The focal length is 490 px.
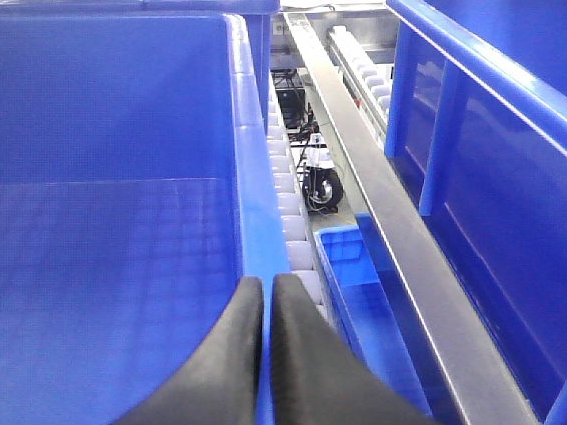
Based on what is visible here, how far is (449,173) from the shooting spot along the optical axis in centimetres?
39.1

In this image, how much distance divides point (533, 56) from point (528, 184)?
0.880 ft

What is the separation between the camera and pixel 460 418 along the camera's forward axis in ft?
0.84

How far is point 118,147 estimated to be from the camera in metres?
0.44

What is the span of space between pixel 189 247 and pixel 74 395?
0.14m

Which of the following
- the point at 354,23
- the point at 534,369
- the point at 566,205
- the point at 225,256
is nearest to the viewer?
the point at 566,205

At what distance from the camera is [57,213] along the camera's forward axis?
0.43 meters

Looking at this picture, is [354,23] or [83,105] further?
[354,23]

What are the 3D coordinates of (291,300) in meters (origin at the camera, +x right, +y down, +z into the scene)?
(0.002, 0.018, 0.102)

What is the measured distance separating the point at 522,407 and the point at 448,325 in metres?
0.06

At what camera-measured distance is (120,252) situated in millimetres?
394

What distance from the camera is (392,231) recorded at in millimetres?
367

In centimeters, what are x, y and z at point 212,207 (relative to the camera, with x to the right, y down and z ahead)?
(-6.4, -0.5, 44.0)

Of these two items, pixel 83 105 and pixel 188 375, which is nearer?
pixel 188 375

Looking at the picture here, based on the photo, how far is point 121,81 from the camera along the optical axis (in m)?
0.41

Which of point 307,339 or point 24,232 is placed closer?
point 307,339

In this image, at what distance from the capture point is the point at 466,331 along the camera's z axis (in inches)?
11.52

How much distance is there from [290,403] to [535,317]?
0.26m

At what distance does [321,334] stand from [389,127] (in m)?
0.43

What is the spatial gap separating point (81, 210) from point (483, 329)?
332mm

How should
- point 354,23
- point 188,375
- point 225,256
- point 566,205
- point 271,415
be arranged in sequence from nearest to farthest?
point 188,375
point 271,415
point 566,205
point 225,256
point 354,23

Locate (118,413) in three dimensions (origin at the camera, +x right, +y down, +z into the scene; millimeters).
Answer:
(-93, 113, 283)

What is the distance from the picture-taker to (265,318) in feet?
0.37
